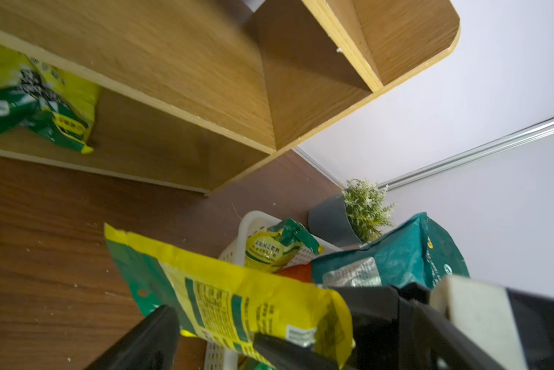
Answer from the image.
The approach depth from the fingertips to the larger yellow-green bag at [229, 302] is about 3.1 centimetres.
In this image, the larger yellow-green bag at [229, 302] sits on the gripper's left.
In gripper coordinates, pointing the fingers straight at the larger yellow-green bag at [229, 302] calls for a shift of 3.6 centimetres to the left and 4.3 centimetres down.
